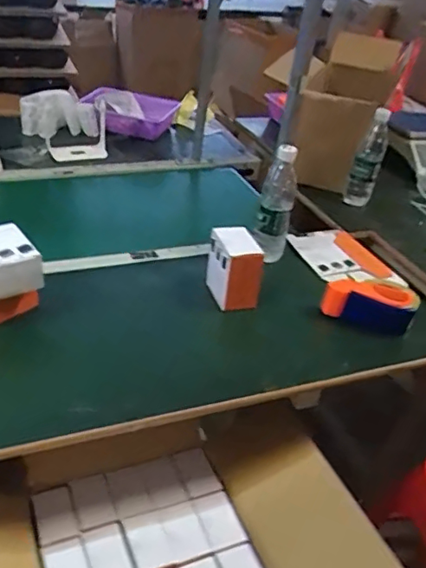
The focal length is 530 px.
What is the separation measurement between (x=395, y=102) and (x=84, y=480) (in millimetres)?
1432

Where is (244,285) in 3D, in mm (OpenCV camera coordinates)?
(52, 3, 899)

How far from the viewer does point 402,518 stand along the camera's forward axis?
4.157 ft

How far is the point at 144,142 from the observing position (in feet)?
5.00

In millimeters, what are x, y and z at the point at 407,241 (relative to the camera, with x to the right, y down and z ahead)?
(426, -92, 1209)

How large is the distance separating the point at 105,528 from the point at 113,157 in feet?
2.98

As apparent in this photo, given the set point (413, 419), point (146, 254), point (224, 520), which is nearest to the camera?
point (224, 520)

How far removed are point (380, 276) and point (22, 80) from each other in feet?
4.64

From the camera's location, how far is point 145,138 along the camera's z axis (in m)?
1.49

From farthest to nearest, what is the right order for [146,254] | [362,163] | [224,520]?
[362,163], [146,254], [224,520]

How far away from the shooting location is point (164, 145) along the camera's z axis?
156.0cm

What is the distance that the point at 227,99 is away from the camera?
2.32 metres

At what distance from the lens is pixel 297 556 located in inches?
31.06

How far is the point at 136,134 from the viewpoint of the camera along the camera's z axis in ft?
4.90

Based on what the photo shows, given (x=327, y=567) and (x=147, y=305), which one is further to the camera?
(x=147, y=305)

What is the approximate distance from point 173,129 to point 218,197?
28.8 cm

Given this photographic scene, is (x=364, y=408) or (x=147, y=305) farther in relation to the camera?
(x=364, y=408)

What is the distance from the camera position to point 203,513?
85.7cm

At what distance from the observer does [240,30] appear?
90.33 inches

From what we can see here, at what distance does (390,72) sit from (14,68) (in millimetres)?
1172

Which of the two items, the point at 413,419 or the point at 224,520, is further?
the point at 413,419

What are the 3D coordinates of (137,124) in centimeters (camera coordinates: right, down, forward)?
(-20.8, -43.2, 147.9)

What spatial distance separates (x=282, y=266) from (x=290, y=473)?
414 millimetres
